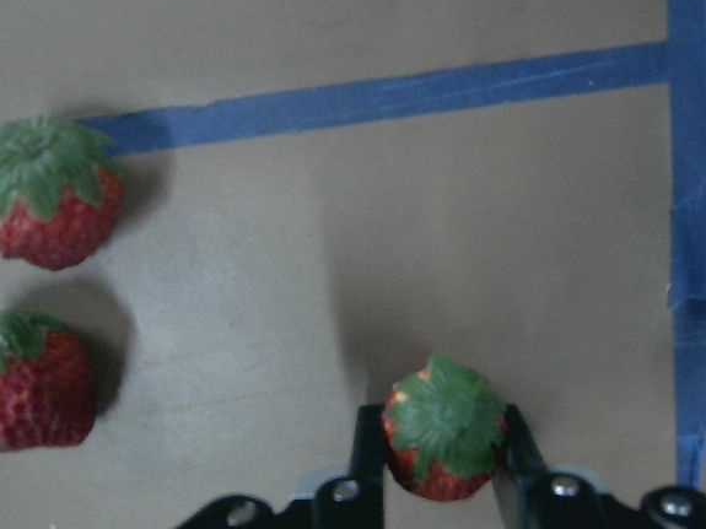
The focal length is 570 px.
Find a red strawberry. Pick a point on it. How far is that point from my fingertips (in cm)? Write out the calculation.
Where the fingertips would meet: pixel (438, 441), depth ≈ 16.0 cm
Red strawberry: pixel (47, 393), depth ≈ 13.0 cm
Forward = object depth − fingertip depth = 13.0 − 16.0 = -3.0 cm
Right of the fingertips ≈ -9.2 cm
Down from the fingertips ≈ -2.2 cm
Straight-line distance = √(forward² + right² + down²) = √((-3.0)² + (-9.2)² + (-2.2)²) = 9.9 cm
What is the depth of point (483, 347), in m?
0.153
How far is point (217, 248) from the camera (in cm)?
14.6
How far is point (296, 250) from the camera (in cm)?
14.7
